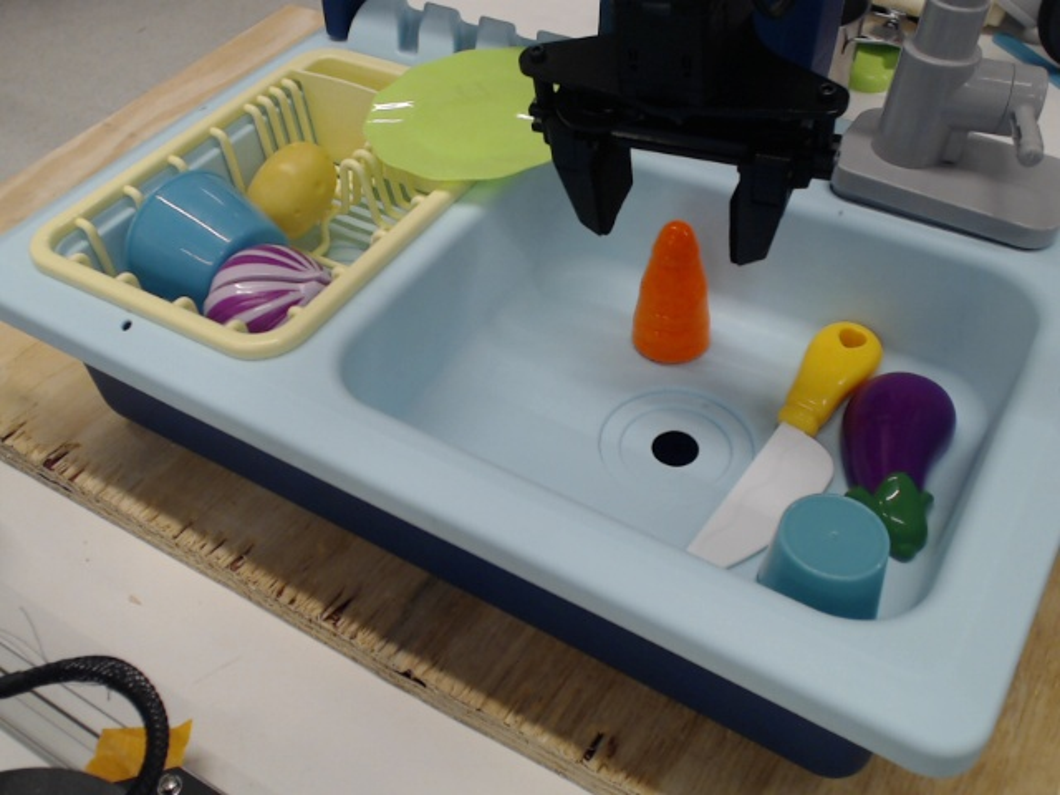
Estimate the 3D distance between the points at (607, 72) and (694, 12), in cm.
4.7
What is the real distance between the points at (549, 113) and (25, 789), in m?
0.246
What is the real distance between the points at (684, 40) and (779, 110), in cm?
3.5
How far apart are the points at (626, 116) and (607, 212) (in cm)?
4.2
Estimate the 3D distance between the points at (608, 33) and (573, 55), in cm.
3.5
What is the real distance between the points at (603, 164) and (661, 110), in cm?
4.9
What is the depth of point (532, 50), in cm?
32.0
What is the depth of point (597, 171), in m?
0.337
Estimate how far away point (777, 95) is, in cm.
28.8
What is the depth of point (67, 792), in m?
0.263
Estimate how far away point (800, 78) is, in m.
0.290
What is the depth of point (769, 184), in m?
0.302
